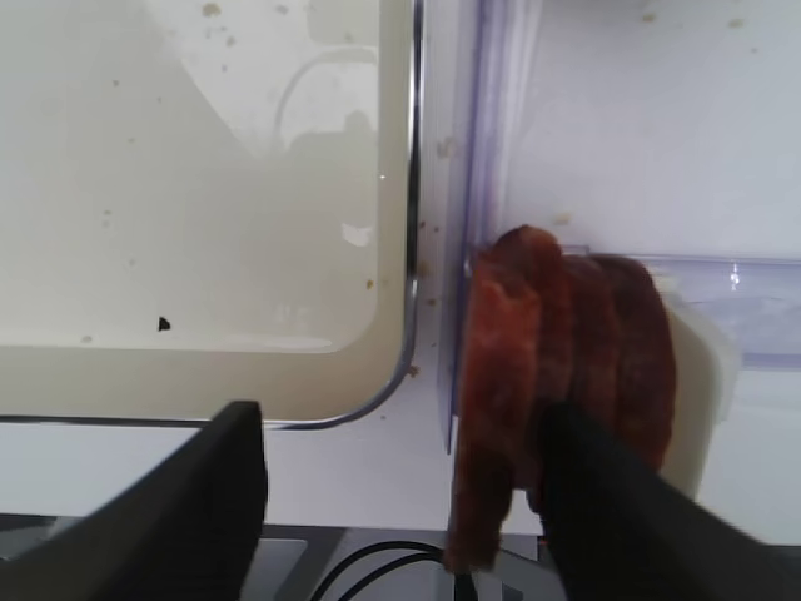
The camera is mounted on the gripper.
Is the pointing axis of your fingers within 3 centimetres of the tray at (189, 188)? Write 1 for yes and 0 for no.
0

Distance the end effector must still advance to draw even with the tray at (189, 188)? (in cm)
6.7

